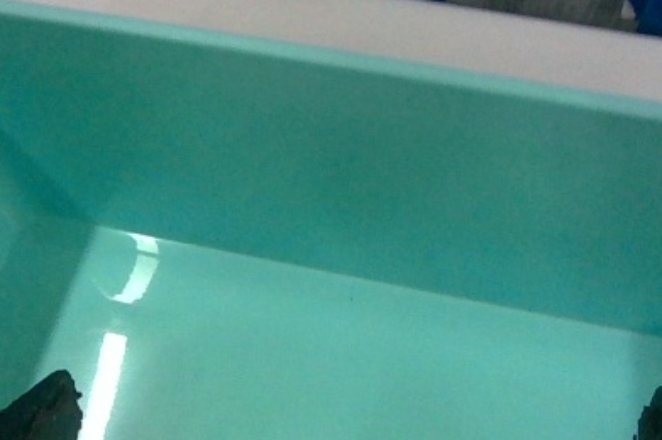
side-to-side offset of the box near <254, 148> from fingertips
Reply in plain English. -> The sideways correction needed to align the end effector with the box near <254, 148> is 21 mm to the left.
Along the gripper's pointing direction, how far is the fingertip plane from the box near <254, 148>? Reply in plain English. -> Depth-wise, along the approach, the box near <254, 148> lies in front of the fingers by 95 mm.
